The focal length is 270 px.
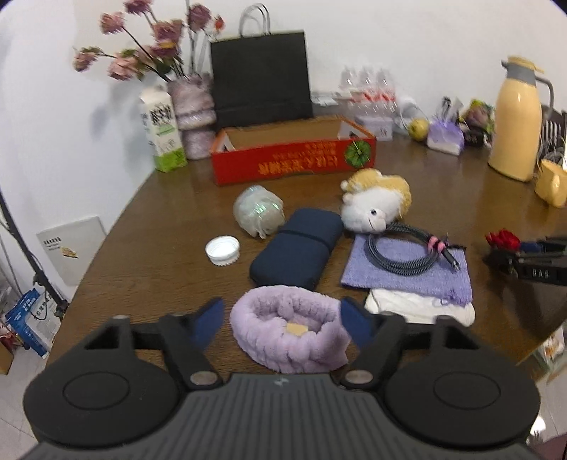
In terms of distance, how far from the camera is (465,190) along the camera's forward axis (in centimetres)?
42.8

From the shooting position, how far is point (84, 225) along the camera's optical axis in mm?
867

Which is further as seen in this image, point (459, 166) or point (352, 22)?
point (352, 22)

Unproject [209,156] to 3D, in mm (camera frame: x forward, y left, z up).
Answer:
(715, 208, 229)

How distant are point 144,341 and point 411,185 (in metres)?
0.498

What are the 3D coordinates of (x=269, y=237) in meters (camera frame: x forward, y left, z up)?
(0.356, 0.018, -0.002)

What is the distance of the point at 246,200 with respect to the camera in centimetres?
33.9

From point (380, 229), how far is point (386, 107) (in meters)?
0.644

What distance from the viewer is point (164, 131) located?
0.608 metres

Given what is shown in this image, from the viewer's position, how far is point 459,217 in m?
0.356

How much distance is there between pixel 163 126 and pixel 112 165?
0.339m

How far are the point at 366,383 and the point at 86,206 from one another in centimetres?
112.5

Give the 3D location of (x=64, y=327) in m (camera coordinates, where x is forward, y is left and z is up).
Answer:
(0.242, 0.284, -0.119)

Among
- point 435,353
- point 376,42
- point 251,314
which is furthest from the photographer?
point 376,42

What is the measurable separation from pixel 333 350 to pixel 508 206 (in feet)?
1.547

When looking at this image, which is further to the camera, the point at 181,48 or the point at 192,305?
the point at 181,48

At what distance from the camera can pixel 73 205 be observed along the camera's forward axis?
0.819 m

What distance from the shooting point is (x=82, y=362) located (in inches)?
2.06

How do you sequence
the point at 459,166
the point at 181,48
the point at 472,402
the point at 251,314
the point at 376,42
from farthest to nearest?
the point at 376,42 → the point at 181,48 → the point at 459,166 → the point at 251,314 → the point at 472,402

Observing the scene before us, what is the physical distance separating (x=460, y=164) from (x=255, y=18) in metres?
0.708

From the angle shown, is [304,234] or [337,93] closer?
[304,234]

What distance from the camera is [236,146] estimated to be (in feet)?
2.279

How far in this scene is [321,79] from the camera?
2.379 feet
